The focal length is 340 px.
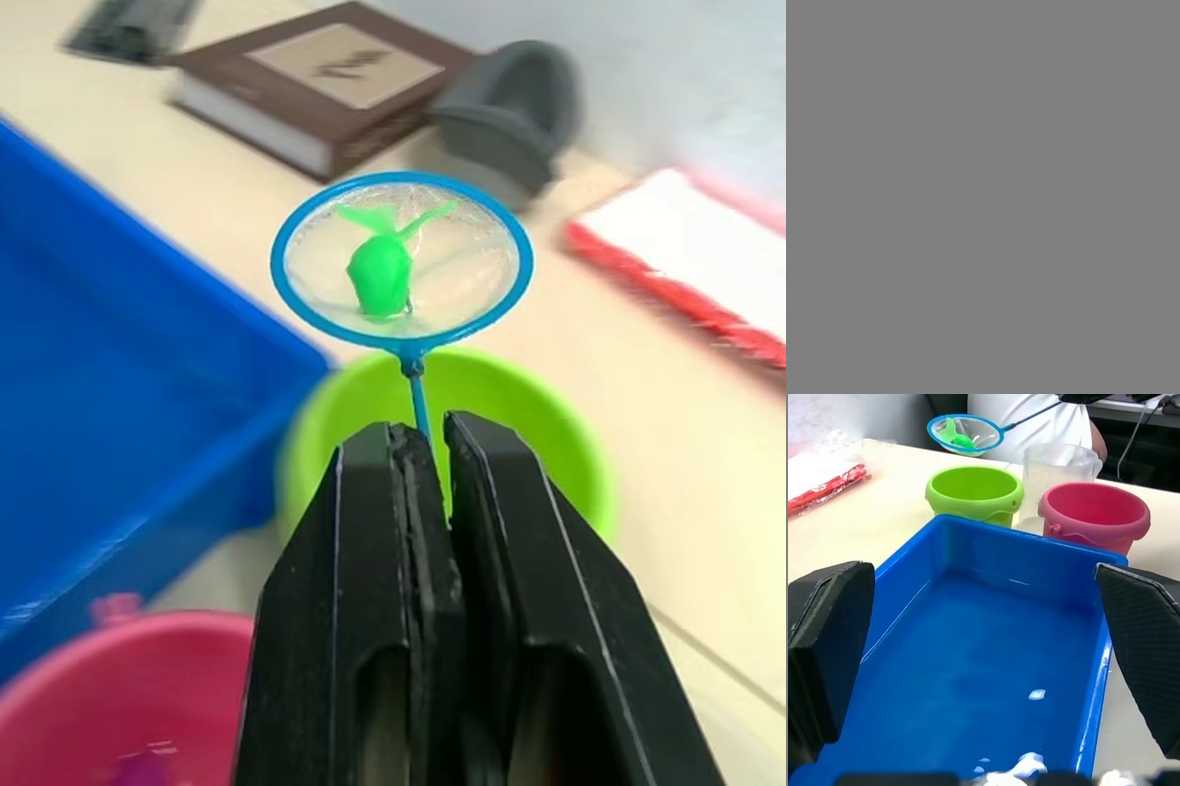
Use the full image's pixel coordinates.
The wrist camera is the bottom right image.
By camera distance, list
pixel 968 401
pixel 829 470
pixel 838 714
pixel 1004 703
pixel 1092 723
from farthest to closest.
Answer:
pixel 968 401 > pixel 829 470 > pixel 1004 703 > pixel 1092 723 > pixel 838 714

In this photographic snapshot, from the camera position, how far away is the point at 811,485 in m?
0.526

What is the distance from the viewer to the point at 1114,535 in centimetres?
30.9

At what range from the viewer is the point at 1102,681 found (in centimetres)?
20.4

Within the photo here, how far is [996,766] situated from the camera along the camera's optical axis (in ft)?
0.684

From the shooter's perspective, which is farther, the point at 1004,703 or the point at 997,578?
the point at 997,578

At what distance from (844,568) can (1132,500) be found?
0.340 meters

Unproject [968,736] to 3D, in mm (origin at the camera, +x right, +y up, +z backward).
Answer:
(-11, -99, -223)

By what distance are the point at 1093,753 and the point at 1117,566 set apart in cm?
12.9

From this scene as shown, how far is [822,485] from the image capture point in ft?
1.750

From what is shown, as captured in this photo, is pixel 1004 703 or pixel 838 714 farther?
pixel 1004 703

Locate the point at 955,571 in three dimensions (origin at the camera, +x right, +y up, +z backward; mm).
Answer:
(-33, 21, -360)

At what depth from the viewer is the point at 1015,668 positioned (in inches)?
10.55

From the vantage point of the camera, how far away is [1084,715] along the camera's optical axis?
7.54 inches

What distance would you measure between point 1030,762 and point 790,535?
0.441 meters

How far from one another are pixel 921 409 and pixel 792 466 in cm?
43.1

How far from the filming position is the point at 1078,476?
433 millimetres
